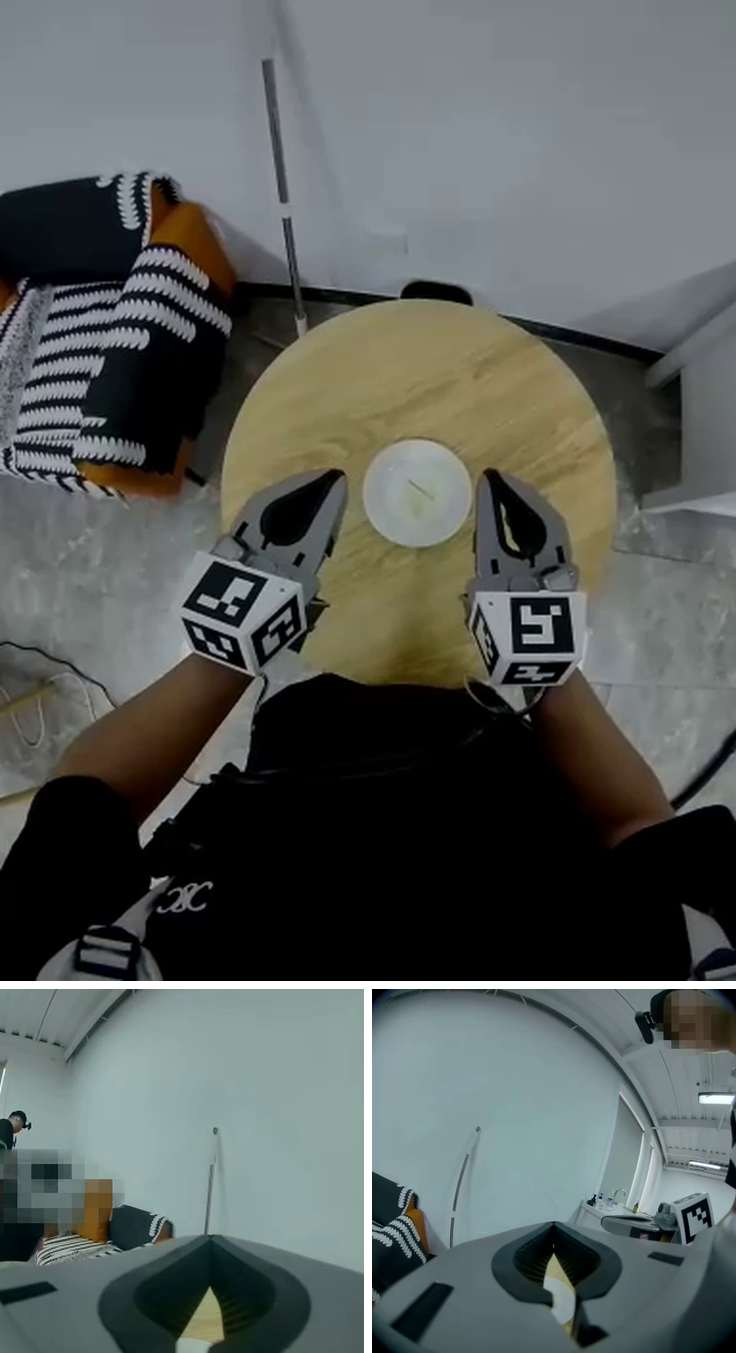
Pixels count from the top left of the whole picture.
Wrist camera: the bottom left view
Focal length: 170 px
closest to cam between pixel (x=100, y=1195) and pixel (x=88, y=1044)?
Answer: pixel (x=100, y=1195)
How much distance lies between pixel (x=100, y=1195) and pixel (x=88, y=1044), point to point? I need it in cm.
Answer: 199.5 centimetres
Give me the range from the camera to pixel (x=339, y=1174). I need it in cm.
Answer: 44.8 centimetres
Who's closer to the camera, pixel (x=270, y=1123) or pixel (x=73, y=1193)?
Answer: pixel (x=270, y=1123)
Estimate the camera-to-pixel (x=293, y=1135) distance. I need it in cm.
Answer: 54.3 centimetres
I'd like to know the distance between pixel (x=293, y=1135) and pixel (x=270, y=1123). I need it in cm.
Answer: 10.1 centimetres
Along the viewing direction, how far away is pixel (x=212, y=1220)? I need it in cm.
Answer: 82.5 centimetres
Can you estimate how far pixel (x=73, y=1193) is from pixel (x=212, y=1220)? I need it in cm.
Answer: 120.3 centimetres
